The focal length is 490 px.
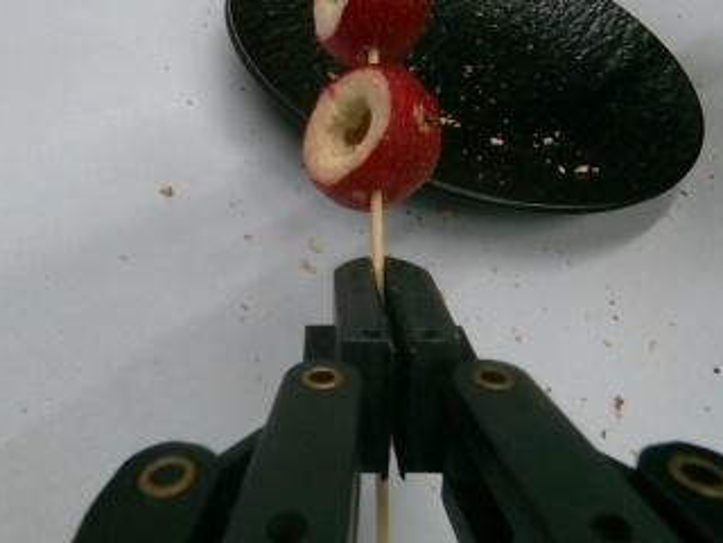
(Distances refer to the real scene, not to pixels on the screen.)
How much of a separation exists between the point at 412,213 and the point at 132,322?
0.330 ft

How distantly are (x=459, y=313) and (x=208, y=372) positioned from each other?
0.079 meters

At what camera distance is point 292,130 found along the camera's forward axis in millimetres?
191

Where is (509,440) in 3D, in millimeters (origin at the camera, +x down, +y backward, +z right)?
(20, -58, 17)

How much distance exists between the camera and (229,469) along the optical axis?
6.1cm

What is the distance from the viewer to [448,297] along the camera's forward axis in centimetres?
16.1

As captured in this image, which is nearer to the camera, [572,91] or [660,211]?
[660,211]

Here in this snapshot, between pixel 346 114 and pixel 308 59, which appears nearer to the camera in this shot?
pixel 346 114

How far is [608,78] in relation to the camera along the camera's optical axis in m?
0.240

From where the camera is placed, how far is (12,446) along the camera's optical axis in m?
0.108

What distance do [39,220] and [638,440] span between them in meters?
0.190

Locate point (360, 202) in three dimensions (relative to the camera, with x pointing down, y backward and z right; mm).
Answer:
(-14, -97, 0)

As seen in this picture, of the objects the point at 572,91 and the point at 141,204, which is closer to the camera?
the point at 141,204

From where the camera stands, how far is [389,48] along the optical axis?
0.326 feet

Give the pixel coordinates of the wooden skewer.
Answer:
(378, 231)

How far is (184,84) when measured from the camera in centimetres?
19.4

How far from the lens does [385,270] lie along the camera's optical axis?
99mm

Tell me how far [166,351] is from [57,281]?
39mm
